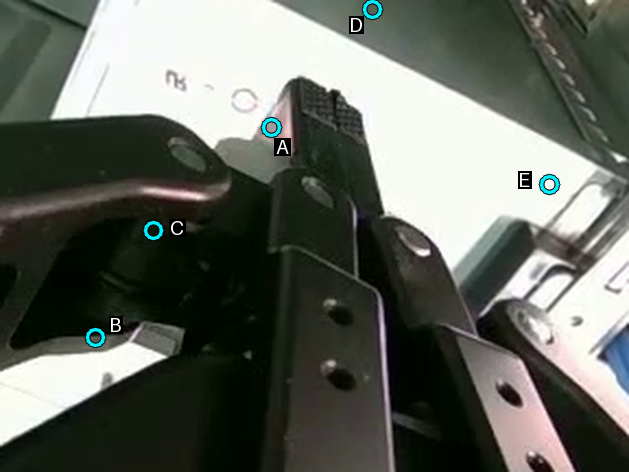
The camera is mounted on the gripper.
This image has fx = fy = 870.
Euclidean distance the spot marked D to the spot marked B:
149 mm
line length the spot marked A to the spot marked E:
95 mm
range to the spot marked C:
109 mm
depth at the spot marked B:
104 mm
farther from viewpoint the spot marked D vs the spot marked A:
The spot marked D
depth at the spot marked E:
226 mm
